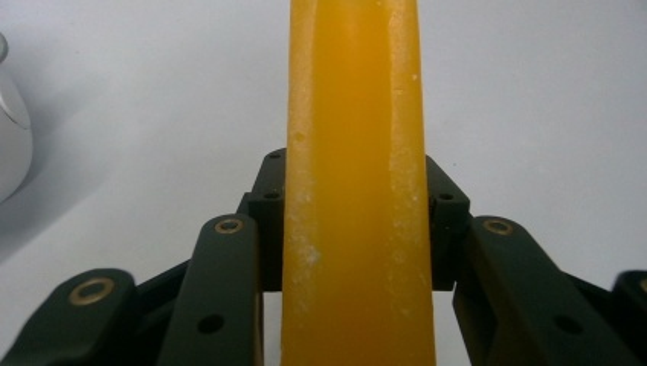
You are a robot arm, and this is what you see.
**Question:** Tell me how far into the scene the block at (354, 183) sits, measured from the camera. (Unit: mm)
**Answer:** 74 millimeters.

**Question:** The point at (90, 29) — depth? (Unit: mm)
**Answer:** 212 millimeters.

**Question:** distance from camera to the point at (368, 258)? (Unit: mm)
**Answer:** 71 millimeters.

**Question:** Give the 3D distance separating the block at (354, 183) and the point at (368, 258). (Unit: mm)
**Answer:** 16 millimeters.

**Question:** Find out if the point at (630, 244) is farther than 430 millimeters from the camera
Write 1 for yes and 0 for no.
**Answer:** 0

